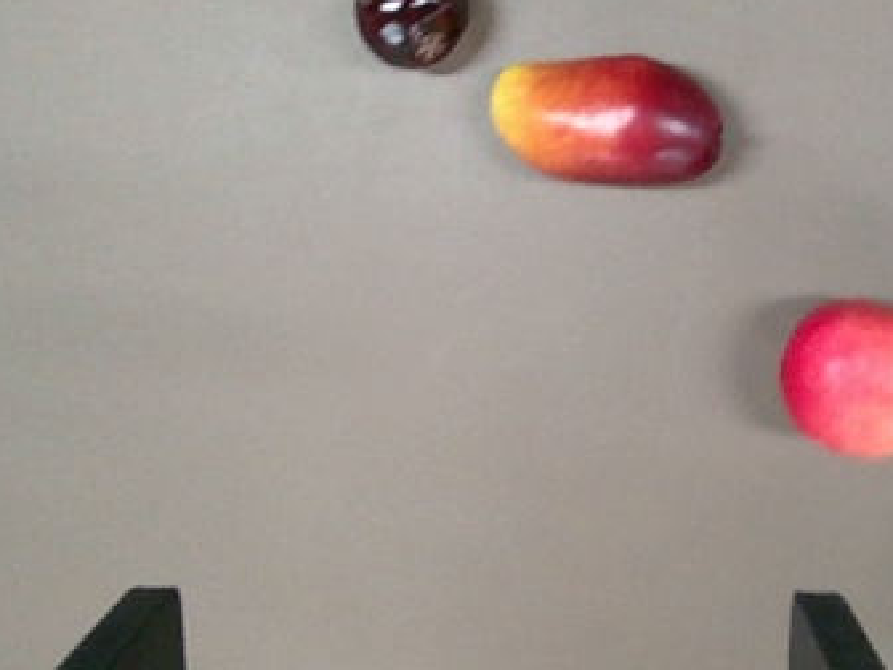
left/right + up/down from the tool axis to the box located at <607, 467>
not found
Locate the oblong red mango-like fruit with one point.
<607, 123>
